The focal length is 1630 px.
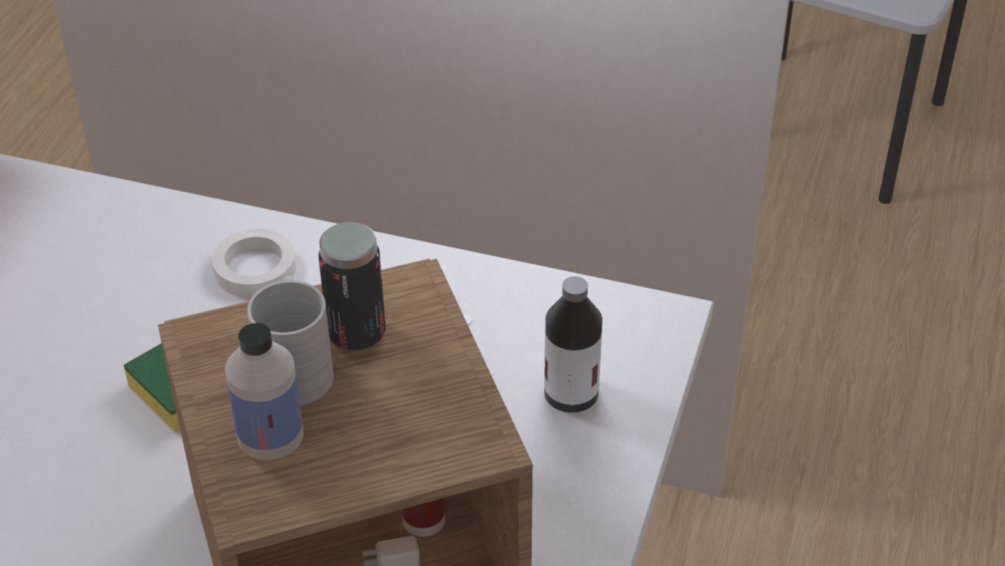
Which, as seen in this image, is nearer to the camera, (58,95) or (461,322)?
(461,322)

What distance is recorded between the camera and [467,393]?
64.33 inches

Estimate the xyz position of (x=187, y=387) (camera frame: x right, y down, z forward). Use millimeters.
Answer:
(-317, 105, 1642)

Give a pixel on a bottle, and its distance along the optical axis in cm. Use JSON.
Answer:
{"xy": [263, 395], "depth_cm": 151.0}

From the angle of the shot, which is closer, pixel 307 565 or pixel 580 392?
pixel 307 565

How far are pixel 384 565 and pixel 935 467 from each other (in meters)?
1.47

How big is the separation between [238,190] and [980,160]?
170.2 cm

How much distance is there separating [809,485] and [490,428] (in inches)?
56.28

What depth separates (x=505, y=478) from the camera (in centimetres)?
156.9

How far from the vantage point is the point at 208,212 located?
2254mm

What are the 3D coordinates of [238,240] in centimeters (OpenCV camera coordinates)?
(-35.2, -5.7, 217.6)

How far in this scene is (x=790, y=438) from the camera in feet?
9.77

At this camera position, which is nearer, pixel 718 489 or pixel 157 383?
pixel 157 383

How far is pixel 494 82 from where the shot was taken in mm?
2404

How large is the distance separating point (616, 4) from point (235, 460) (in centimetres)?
96.7

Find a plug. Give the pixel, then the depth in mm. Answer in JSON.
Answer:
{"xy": [395, 552], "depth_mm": 1772}

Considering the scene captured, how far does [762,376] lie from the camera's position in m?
3.09

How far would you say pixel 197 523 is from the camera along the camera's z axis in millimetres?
1864

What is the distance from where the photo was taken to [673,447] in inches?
111.37
